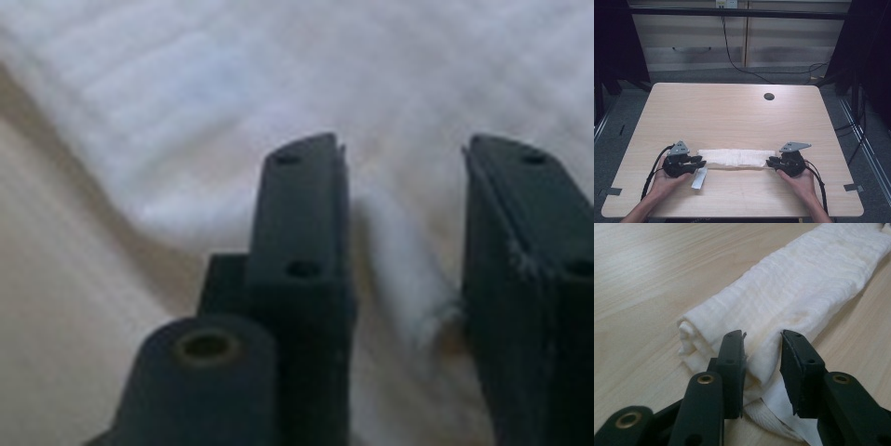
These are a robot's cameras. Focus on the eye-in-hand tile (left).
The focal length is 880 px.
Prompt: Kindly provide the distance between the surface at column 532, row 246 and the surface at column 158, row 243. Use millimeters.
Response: about 57 mm

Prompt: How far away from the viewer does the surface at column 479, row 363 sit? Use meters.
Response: about 0.089 m

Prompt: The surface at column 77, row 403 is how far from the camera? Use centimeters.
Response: about 12.2 cm

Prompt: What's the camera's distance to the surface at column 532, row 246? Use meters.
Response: about 0.075 m

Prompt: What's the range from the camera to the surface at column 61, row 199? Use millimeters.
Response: about 137 mm

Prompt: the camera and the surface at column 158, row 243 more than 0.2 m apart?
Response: no

